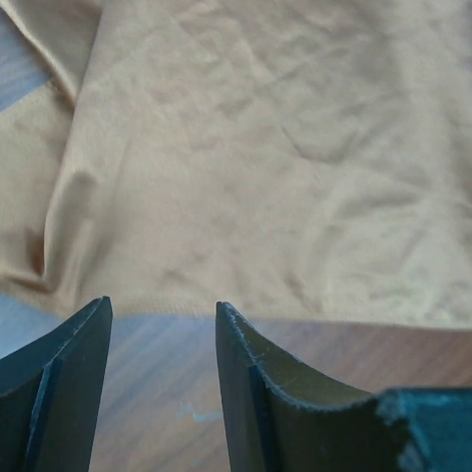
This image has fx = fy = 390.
(1) Does the TCP fall short of the cloth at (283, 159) after 9 centimetres along its heading? Answer yes or no.
Solution: yes
(2) How far apart sideways are the gripper tips and the cloth, and in what direction? Answer in a sentence.
Solution: The off-center distance of the cloth from the gripper centerline is 7.8 centimetres right.
